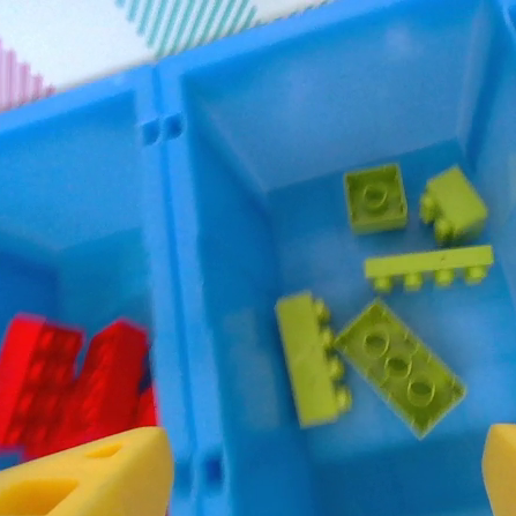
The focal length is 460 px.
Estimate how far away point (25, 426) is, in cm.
22.4
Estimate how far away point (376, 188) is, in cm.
25.3
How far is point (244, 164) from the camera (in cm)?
25.7
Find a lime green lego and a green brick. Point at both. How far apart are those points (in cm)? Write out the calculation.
Lime green lego: pixel (420, 387), depth ≈ 22.6 cm
Green brick: pixel (438, 266), depth ≈ 23.0 cm
Offset in the image plane ≈ 6.1 cm
Depth offset = 23.0 - 22.6 = 0.4 cm
Distance = √(offset in the image plane² + depth offset²) = √(6.1² + 0.4²) = 6.1 cm
